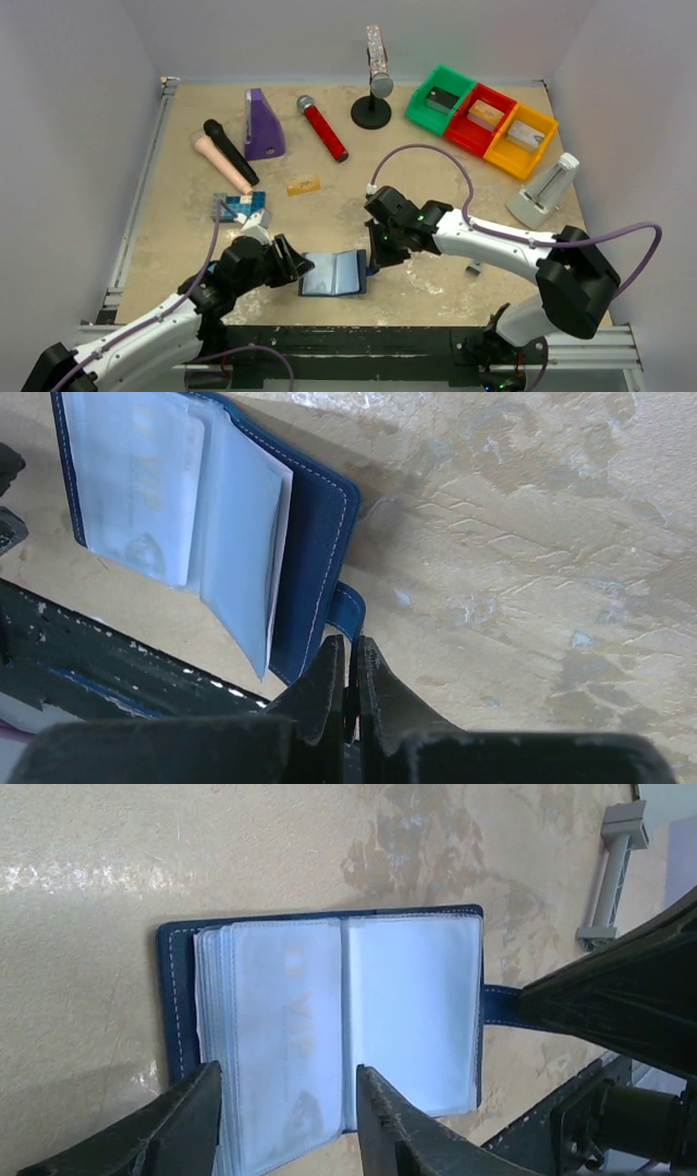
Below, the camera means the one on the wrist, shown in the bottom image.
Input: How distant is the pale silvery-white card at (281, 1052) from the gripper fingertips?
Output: It measures 4.0 centimeters.
